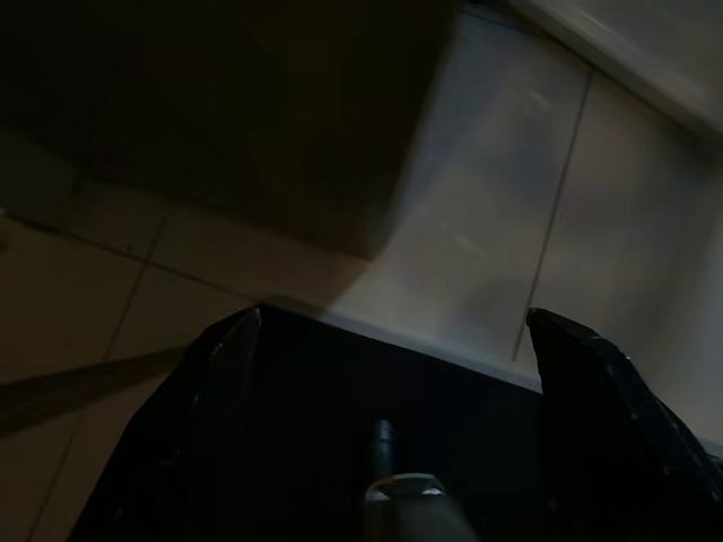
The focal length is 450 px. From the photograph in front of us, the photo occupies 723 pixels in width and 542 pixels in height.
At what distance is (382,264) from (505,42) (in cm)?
46.1

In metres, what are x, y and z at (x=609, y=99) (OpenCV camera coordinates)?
(0.429, -0.302, 0.782)

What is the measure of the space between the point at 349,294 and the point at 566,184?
16.13 inches

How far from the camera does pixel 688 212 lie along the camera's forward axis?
792 millimetres

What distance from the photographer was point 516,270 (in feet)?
2.323

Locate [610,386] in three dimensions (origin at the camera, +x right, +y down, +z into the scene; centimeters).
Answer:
(4.2, 1.9, 7.6)

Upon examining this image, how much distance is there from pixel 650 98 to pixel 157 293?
0.886 metres

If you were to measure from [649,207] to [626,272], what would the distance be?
0.424 feet

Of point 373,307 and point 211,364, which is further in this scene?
point 373,307

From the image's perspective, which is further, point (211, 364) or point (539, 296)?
point (539, 296)

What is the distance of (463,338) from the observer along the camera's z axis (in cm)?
67.6

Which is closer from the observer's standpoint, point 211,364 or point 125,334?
point 211,364

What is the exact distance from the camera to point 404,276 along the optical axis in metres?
0.684

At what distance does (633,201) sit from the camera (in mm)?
774

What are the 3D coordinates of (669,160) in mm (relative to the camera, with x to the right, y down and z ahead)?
(540, -198, 792)

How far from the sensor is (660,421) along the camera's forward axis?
0.228 ft

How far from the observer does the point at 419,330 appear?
672mm

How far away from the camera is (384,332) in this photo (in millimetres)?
668

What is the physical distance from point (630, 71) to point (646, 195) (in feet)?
0.705

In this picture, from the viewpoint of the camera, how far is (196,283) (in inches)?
26.55

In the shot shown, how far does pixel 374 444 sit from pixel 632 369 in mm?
587
